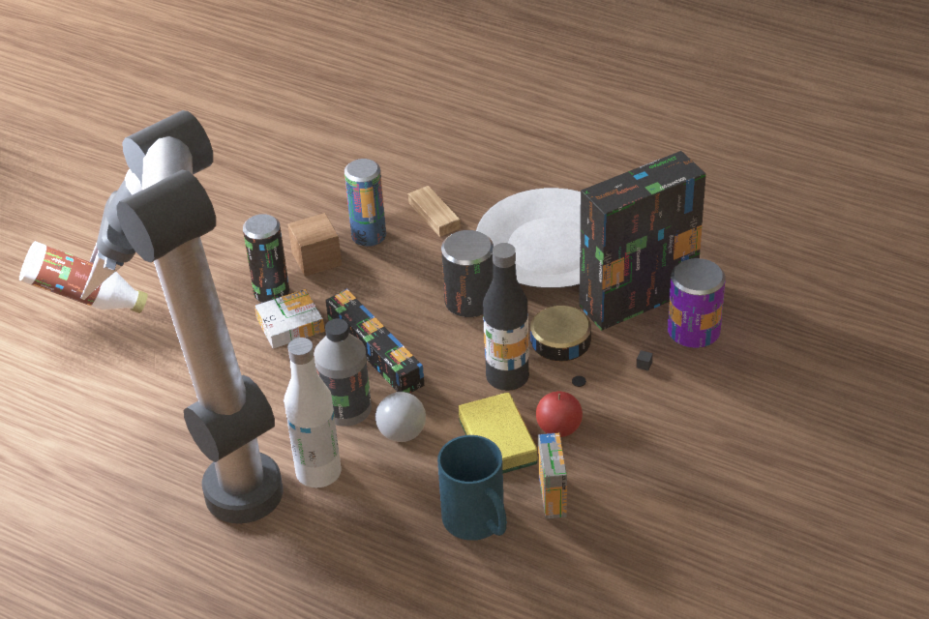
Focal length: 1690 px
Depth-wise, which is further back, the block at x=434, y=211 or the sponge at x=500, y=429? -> The block
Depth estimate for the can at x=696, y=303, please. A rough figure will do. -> 2.3 m
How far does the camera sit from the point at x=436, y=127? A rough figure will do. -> 2.8 m
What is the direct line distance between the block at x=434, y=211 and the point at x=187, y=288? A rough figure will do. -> 0.7 m
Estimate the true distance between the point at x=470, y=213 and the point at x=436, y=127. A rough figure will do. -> 0.2 m
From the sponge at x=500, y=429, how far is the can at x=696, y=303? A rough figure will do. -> 0.3 m
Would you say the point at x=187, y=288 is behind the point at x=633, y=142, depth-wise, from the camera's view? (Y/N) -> N
